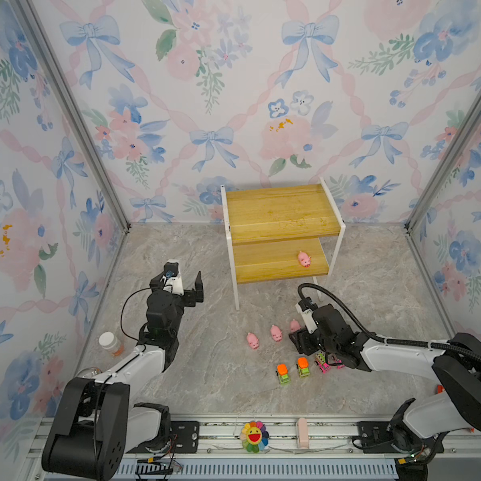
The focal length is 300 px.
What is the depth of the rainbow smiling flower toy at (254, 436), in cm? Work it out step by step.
Edge pixels: (244, 447), (264, 426)
Real size ≈ 6.9 cm
Size in the image = √((264 - 244)² + (447 - 426)²) = 29 px
Depth = focal length × real size / size in the image = 300 × 6.9 / 29 = 71.4 cm
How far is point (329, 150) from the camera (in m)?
1.009
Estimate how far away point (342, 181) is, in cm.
110.7
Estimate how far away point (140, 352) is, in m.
0.604
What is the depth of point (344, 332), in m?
0.711
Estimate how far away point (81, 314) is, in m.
0.963
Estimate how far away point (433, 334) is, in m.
0.932
